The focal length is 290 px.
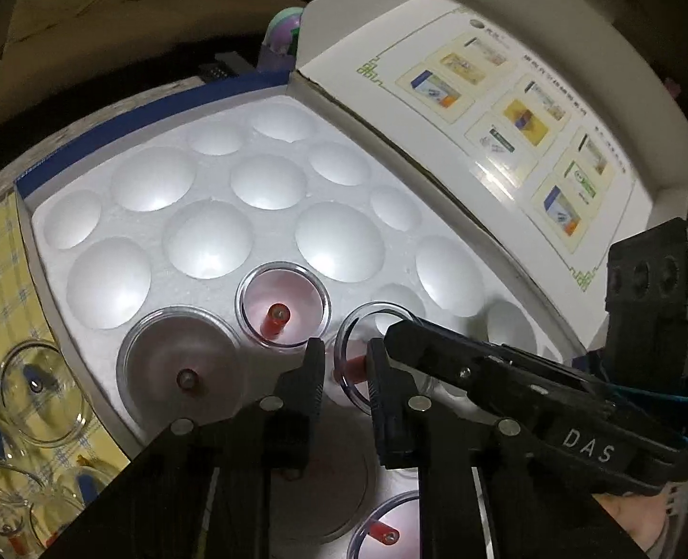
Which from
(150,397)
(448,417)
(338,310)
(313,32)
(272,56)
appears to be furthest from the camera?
(272,56)

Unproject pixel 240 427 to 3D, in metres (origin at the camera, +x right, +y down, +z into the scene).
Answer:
(-0.029, 0.041, 0.071)

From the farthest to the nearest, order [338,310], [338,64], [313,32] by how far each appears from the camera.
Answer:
[338,64]
[313,32]
[338,310]

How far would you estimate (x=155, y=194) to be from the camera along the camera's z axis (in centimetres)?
15.2

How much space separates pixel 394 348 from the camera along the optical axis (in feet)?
0.417

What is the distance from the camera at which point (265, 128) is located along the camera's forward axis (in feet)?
0.706

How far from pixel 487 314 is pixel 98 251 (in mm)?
271

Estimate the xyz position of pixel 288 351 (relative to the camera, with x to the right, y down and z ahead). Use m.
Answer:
(-0.028, 0.036, 0.143)

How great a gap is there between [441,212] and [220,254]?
180 mm

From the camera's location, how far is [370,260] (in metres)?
0.191

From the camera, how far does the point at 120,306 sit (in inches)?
4.63

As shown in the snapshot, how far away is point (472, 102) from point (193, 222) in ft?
0.835

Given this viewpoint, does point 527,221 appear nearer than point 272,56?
Yes

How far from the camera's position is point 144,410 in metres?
0.102

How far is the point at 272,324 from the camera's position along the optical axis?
14.7 centimetres

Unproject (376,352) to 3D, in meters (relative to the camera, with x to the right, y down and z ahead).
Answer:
(0.013, 0.029, 0.114)

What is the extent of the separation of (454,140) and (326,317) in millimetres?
186

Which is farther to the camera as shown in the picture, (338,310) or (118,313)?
(338,310)

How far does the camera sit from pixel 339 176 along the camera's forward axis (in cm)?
21.8

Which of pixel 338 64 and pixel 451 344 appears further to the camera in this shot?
pixel 338 64

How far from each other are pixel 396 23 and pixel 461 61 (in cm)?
8.7

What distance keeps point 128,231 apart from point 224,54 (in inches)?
16.15

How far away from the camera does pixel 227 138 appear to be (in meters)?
0.195
